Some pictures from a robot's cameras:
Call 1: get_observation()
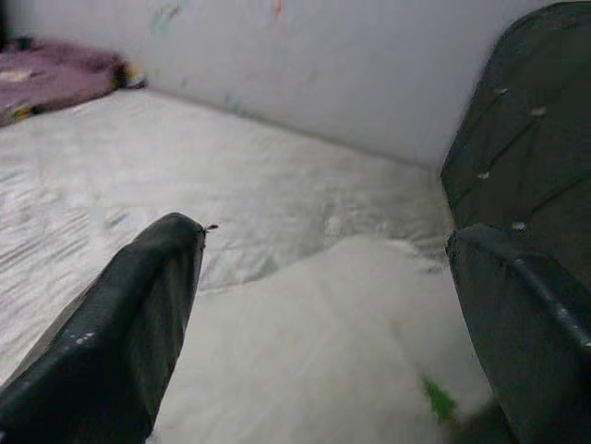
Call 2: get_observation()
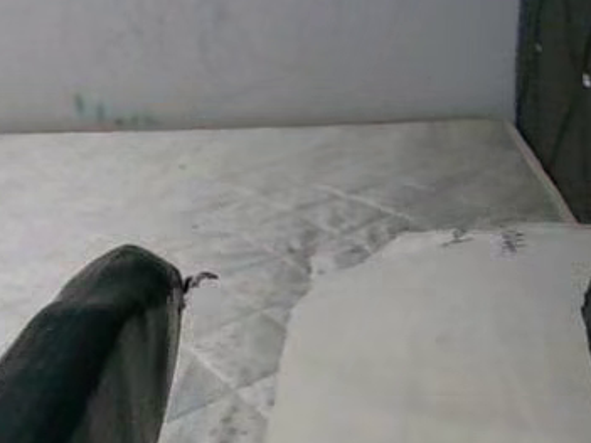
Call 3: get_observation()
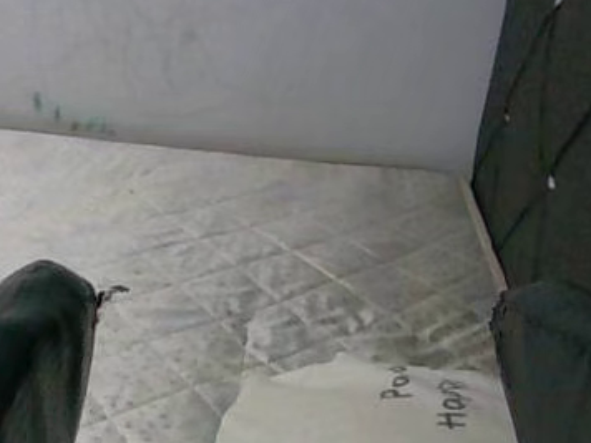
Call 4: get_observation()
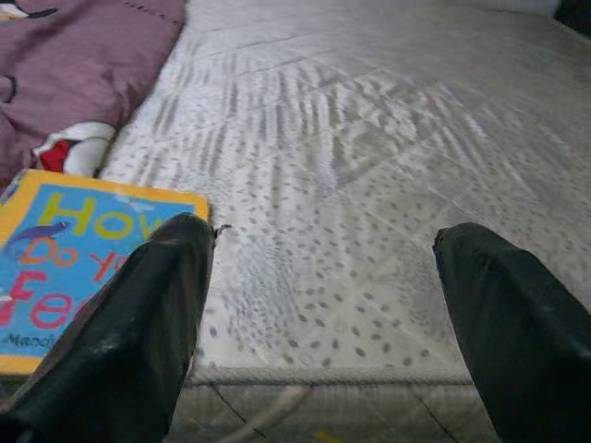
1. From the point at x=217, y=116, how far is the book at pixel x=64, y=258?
0.287 metres
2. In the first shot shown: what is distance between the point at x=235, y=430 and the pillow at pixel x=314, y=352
0.106 metres
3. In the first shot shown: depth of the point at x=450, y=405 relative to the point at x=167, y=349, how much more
0.296 metres
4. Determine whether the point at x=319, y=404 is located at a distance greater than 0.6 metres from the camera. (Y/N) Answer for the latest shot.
N
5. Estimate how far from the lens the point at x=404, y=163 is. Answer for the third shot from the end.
1.077 metres
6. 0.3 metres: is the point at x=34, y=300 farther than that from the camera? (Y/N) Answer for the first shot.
Y
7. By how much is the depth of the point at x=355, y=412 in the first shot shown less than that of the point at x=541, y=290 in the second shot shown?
0.065 metres
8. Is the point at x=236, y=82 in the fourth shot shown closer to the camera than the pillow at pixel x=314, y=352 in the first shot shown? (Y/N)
N
